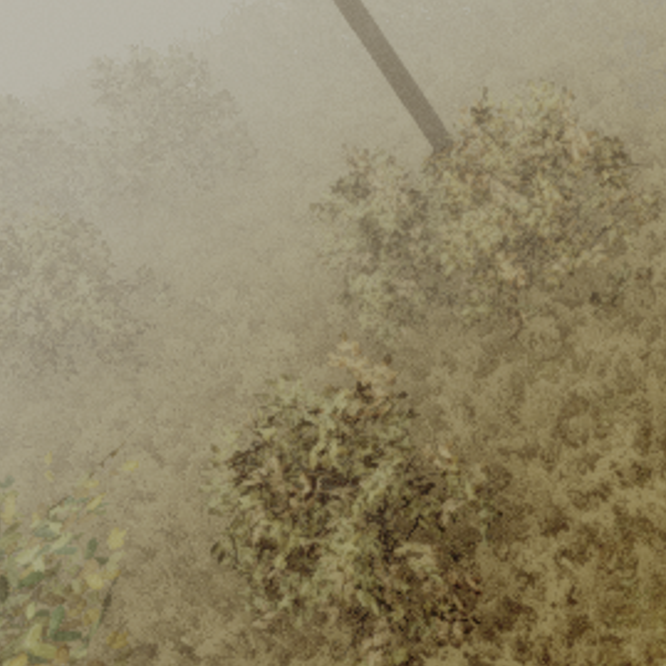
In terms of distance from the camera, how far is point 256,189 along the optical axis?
53.3 ft

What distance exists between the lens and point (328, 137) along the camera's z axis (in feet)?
54.3

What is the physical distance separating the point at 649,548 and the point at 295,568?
290 centimetres

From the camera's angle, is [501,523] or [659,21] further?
[659,21]

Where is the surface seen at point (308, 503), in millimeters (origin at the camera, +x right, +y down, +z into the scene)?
(-146, 1325, 6356)

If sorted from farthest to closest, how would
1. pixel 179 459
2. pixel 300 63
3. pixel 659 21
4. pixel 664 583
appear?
pixel 300 63, pixel 659 21, pixel 179 459, pixel 664 583

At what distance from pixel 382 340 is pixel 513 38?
8.60 m

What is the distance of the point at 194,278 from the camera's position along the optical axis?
14.0 m

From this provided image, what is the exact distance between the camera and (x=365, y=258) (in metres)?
9.70

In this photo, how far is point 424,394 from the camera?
9.53 metres

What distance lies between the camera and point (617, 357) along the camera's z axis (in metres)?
7.48

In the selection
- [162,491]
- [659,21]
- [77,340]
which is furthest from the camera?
[77,340]

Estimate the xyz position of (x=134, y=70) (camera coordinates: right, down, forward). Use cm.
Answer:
(-349, -488, 1575)

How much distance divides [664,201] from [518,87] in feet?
18.5

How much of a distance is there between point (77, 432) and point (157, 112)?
746 cm

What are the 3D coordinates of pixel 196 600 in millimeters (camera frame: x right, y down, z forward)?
(-1355, 2835, 8939)

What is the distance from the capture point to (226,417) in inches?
429

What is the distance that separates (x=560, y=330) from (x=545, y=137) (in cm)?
228

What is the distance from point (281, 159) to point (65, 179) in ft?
16.1

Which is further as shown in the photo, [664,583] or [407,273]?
[407,273]

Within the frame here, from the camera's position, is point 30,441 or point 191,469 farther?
point 30,441

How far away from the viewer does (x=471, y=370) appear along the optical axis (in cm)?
917

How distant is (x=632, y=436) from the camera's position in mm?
6709
